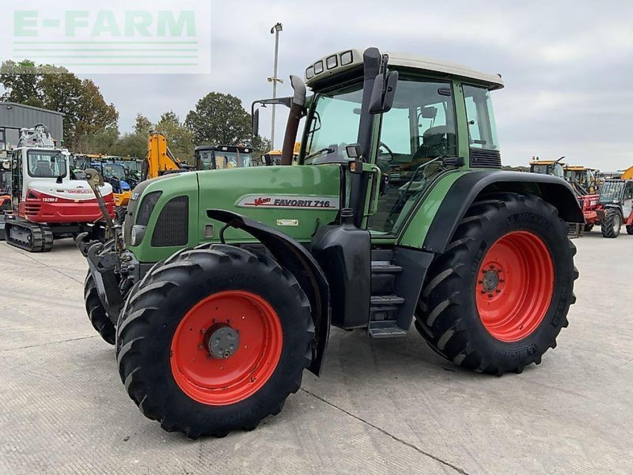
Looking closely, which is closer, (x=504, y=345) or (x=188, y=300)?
(x=188, y=300)

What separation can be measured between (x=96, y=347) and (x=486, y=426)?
329 cm

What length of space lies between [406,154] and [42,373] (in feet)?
10.7

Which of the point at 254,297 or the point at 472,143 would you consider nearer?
the point at 254,297

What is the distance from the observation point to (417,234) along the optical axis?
3.87 m

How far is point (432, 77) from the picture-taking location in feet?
13.7

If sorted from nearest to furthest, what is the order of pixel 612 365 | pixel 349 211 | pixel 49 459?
pixel 49 459 → pixel 349 211 → pixel 612 365

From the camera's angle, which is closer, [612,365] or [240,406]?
[240,406]

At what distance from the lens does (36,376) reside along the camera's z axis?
4.01 m

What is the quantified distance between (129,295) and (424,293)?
2010 millimetres

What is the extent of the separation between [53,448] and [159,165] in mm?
12062

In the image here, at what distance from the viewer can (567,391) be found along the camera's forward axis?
382cm

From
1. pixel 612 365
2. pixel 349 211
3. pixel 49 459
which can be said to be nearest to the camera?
pixel 49 459

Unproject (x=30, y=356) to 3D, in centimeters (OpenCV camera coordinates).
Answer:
(-236, 98, 446)

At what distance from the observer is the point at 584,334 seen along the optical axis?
17.5ft

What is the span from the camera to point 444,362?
172 inches

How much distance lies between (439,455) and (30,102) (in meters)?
44.0

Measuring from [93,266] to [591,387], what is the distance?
12.3 ft

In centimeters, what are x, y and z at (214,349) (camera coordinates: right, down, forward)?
(-59, 65, 311)

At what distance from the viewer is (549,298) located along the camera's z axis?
4395mm

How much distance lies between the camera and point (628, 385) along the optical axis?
3941 mm

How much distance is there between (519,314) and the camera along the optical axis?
174 inches

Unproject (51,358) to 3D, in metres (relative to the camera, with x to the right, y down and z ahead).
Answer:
(-2.17, 0.99, 4.41)
